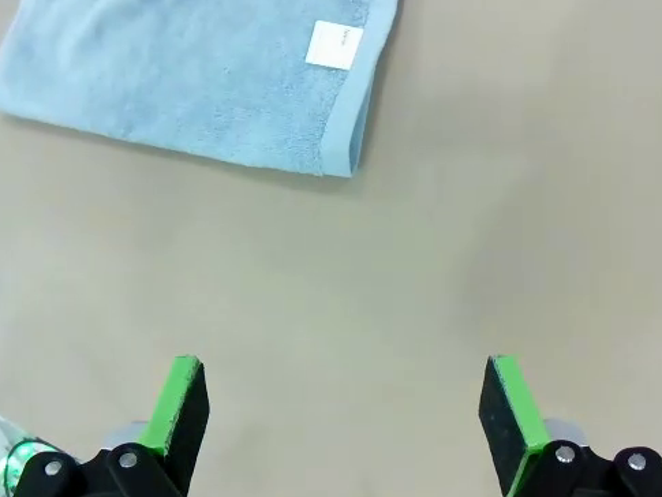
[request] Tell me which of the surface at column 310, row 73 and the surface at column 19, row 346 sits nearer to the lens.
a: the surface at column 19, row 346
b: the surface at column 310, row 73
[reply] b
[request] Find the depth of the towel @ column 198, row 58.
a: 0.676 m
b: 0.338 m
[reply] b
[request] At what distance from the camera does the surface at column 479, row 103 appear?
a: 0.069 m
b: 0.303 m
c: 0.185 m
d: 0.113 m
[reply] b
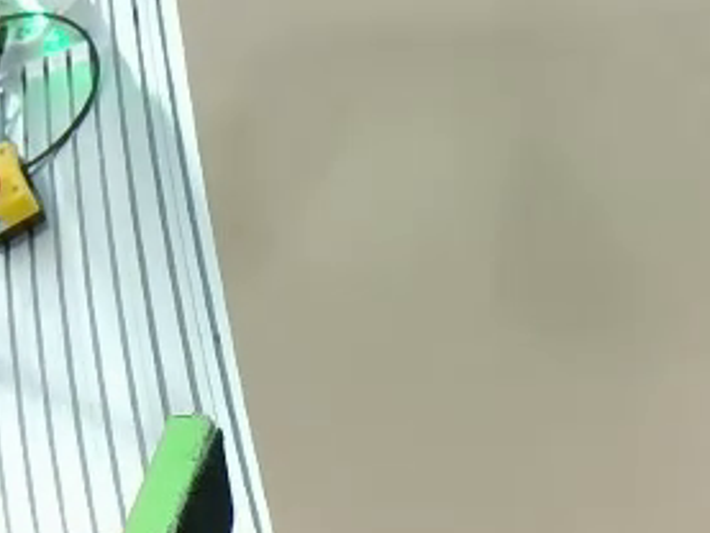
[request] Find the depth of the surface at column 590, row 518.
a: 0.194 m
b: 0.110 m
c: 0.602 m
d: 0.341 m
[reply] c
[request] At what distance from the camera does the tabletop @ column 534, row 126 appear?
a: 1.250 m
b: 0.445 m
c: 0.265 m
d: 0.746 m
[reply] d
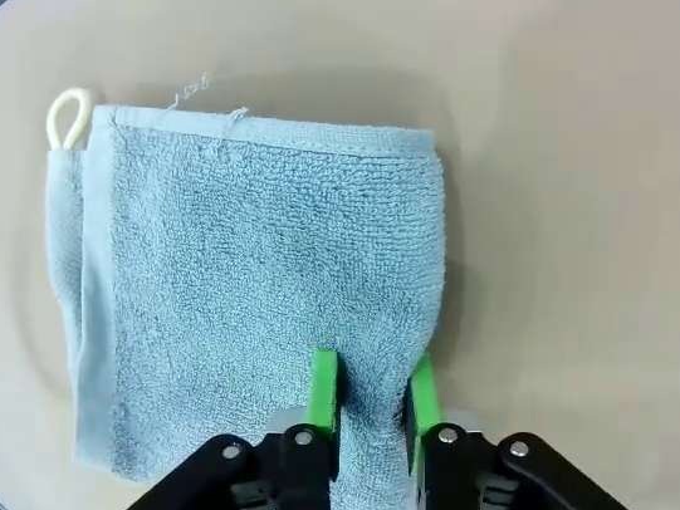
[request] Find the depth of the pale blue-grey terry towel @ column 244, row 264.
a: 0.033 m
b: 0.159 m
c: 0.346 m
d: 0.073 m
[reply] b
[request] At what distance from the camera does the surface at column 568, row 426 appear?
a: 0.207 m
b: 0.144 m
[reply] b
